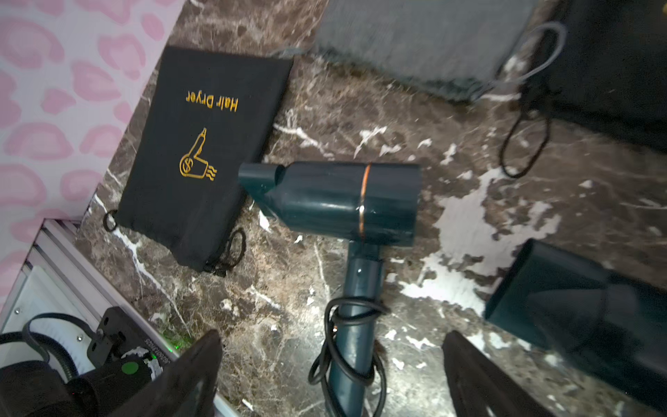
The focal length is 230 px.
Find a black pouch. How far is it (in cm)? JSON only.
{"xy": [219, 93], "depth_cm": 30.4}
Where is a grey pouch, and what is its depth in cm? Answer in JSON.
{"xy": [441, 45], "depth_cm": 22.9}
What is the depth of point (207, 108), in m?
0.309
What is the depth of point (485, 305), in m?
0.199
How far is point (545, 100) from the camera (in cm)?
19.3
